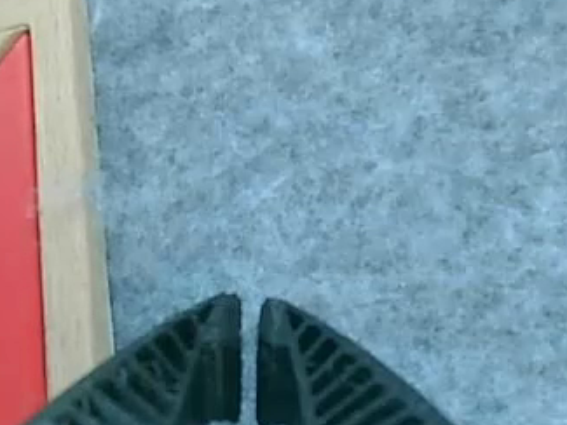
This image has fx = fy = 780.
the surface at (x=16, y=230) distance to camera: 15.9 centimetres
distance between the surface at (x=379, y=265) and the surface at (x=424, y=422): 5.5 centimetres
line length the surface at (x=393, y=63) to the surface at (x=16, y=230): 8.3 centimetres
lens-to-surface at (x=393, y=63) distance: 15.8 centimetres
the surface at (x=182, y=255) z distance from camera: 16.0 centimetres
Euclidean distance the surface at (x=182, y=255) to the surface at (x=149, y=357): 4.7 centimetres
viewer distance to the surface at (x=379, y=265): 15.1 centimetres
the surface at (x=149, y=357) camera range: 11.4 centimetres
